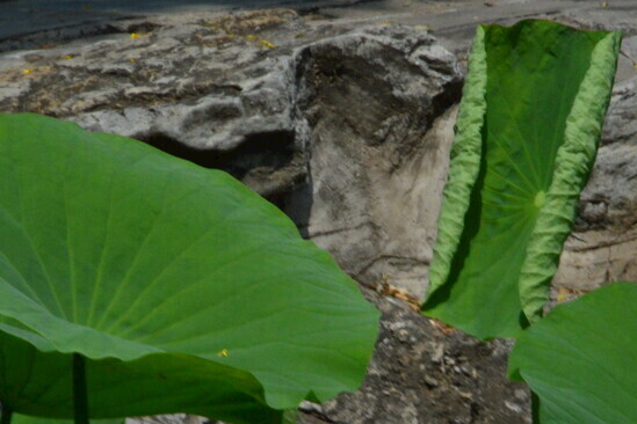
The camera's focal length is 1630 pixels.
Query: 1 foot: is the rolled lotus leaf at (519, 172) wider than that?
Options: No | Yes
Result: No
Query: Of the large lotus leaf at (106, 276) and the rolled lotus leaf at (519, 172), which lies nearer to the camera?
Options: the rolled lotus leaf | the large lotus leaf
Result: the large lotus leaf
